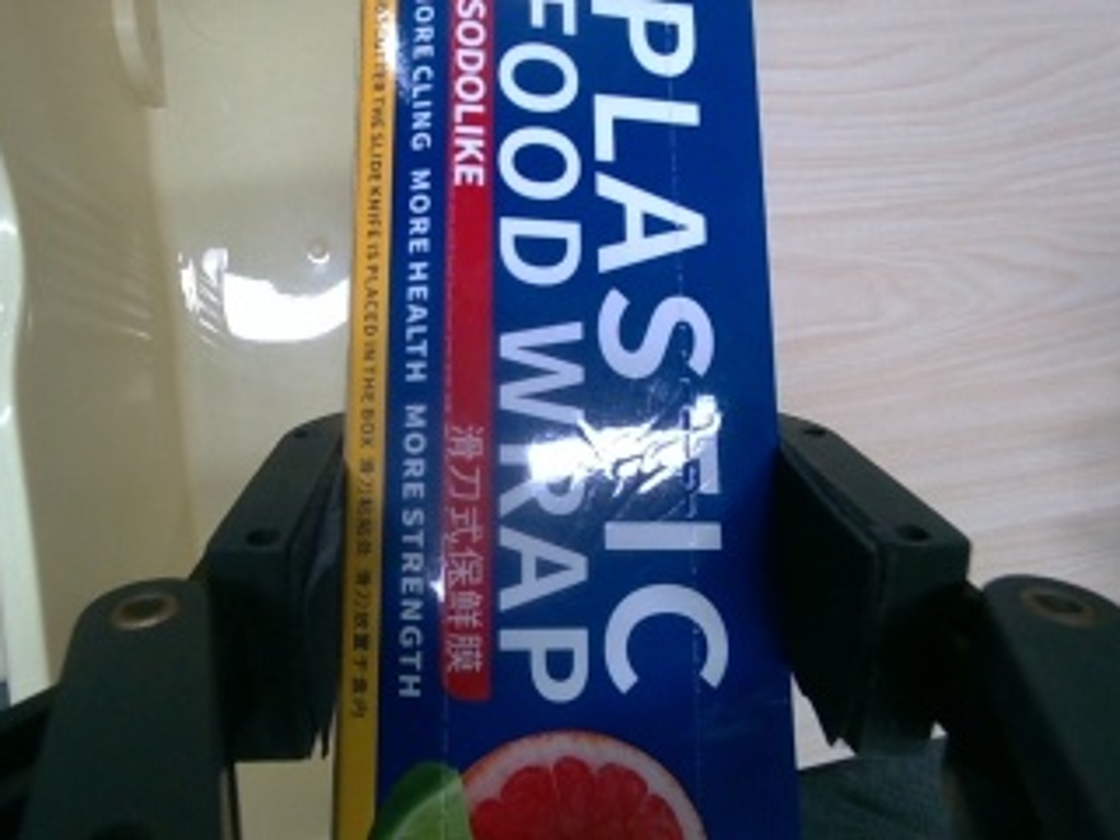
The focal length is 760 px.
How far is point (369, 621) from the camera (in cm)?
8.5
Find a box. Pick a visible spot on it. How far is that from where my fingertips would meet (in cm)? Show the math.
Where the fingertips would meet: pixel (544, 470), depth ≈ 11.4 cm
Box: pixel (565, 701), depth ≈ 8.4 cm
Forward = object depth - fingertip depth = 8.4 - 11.4 = -3.0 cm
Right of the fingertips ≈ 0.0 cm
Down from the fingertips ≈ 2.4 cm
Straight-line distance = √(forward² + right² + down²) = √((-3.0)² + 0.0² + 2.4²) = 3.8 cm
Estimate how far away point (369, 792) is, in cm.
8.1
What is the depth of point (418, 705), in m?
0.083
